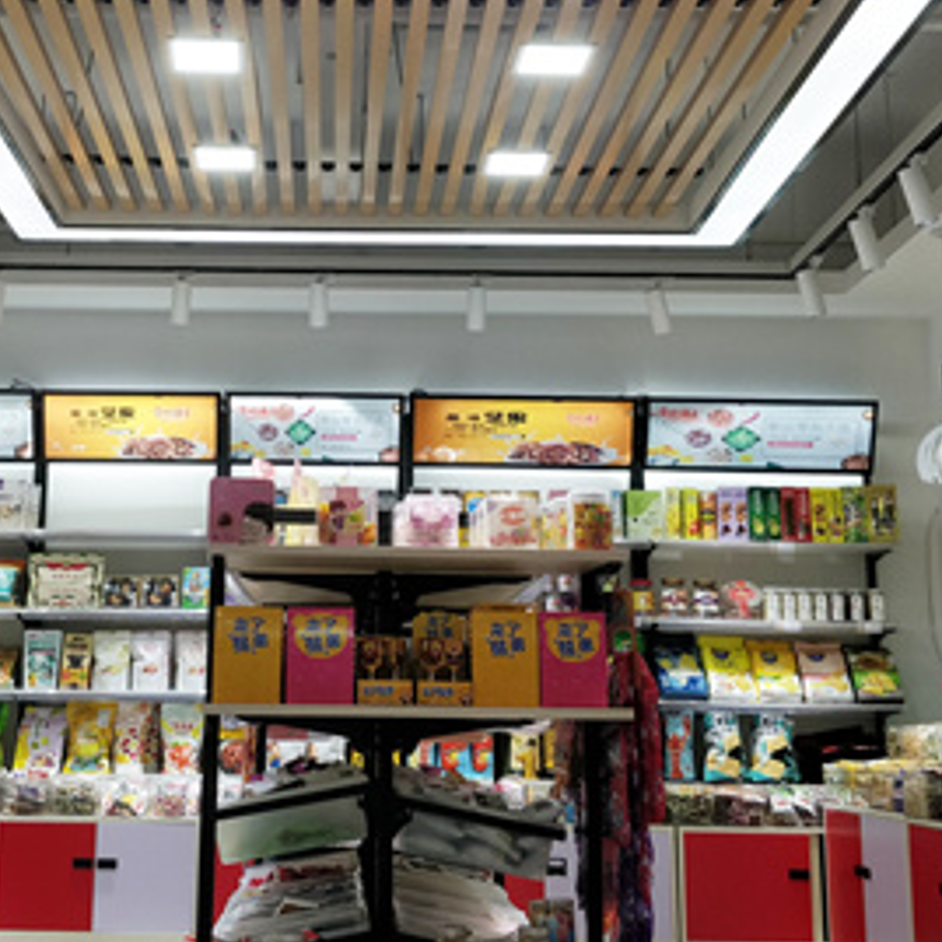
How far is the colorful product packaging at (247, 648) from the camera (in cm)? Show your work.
Opposite edges: (247, 605), (247, 704)
True size ≈ 23.7 cm
Size in pixels = 704 - 605 = 99 px
Focal length ≈ 1460 px
Depth = focal length · true size / size in pixels = 1460 · 23.7 / 99 = 349.5 cm
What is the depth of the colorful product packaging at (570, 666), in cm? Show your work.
Opposite edges: (574, 612), (574, 708)
True size ≈ 21.5 cm
Size in pixels = 708 - 612 = 96 px
Depth = focal length · true size / size in pixels = 1460 · 21.5 / 96 = 327.0 cm
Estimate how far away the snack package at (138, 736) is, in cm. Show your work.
Opposite edges: (136, 701), (135, 770)
True size ≈ 33.9 cm
Size in pixels = √((136 - 135)² + (770 - 701)²) = 69 px
Depth = focal length · true size / size in pixels = 1460 · 33.9 / 69 = 717.3 cm
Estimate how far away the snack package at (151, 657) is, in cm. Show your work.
Opposite edges: (151, 630), (151, 693)
True size ≈ 31.4 cm
Size in pixels = 693 - 630 = 63 px
Depth = focal length · true size / size in pixels = 1460 · 31.4 / 63 = 727.7 cm
